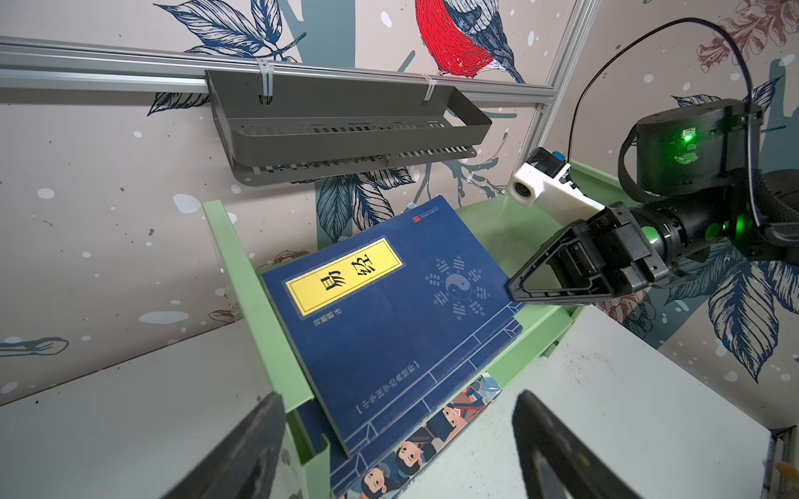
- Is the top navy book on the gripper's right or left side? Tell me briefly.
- Going by the photo, left.
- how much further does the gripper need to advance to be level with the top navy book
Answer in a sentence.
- It's 11.8 cm.
